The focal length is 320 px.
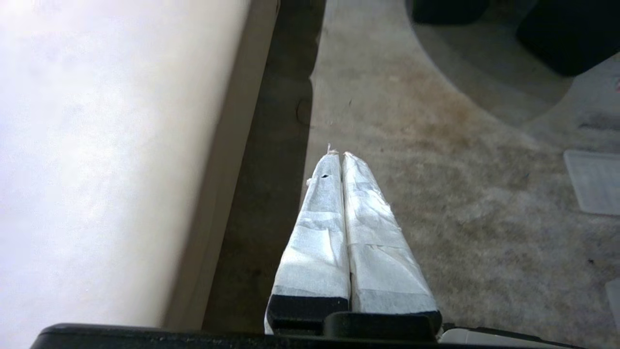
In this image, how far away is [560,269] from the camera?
0.753m

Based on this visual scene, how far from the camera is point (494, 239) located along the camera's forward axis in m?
0.768

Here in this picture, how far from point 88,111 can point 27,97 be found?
59 mm

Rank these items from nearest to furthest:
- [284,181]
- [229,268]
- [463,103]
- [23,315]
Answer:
[23,315], [229,268], [284,181], [463,103]

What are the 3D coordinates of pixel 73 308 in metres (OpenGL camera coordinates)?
(-0.186, -0.100, -0.247)

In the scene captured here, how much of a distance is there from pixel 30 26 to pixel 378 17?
3.152 feet

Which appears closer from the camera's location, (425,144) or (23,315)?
(23,315)

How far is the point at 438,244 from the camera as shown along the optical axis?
75.0cm

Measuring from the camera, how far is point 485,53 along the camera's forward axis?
3.359 ft

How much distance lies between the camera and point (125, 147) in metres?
0.300

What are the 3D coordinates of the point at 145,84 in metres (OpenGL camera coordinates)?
(-0.173, 0.102, -0.329)

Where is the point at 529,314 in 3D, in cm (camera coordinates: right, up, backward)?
(49.6, -30.2, -70.5)

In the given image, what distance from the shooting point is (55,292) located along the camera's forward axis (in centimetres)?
24.9

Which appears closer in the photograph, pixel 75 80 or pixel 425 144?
pixel 75 80

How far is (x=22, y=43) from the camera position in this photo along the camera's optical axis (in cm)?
32.7

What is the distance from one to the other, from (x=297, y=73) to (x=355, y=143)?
0.901 feet

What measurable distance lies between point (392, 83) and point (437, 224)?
435 millimetres

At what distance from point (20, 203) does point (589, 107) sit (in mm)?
1349

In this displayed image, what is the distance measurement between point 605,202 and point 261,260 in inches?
36.09

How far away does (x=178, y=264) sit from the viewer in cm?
28.5

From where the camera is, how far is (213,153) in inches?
13.45

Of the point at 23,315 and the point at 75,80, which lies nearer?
the point at 23,315

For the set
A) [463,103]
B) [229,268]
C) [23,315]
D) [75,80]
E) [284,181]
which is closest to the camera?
[23,315]
